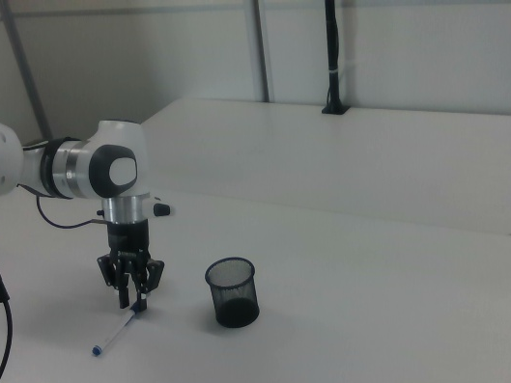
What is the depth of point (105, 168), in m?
0.943
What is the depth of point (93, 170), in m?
0.935
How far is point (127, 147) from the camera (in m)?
1.011
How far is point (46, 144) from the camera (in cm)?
98.8
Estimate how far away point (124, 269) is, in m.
1.108
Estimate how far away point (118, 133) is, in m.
1.001
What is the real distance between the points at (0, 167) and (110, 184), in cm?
23.8
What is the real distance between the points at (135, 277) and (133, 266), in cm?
2.1
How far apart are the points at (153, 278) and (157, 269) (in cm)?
1.8
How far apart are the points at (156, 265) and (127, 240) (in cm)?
7.0
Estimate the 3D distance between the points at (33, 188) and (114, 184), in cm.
14.5
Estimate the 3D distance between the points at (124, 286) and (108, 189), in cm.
24.6
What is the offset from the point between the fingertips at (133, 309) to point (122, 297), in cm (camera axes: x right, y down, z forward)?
-2.1, -2.3, -0.6
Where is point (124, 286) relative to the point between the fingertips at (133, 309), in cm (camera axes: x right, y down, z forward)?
-1.8, -4.5, -0.1
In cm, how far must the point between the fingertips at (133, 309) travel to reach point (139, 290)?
5.4
